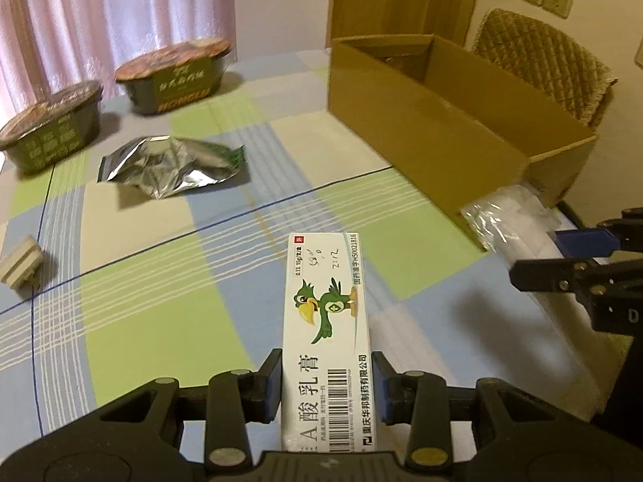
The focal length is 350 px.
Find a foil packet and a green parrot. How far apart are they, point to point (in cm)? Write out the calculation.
Foil packet: pixel (165, 165), depth ≈ 35.4 cm
Green parrot: pixel (332, 302), depth ≈ 15.5 cm
Offset in the image plane ≈ 23.5 cm
Depth offset = 35.4 - 15.5 = 19.9 cm
Straight-line distance = √(offset in the image plane² + depth offset²) = √(23.5² + 19.9²) = 30.8 cm
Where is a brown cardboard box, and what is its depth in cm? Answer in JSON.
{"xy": [464, 128], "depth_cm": 30.0}
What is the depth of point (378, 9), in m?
0.662
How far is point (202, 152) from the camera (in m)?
0.363
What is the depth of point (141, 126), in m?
0.470
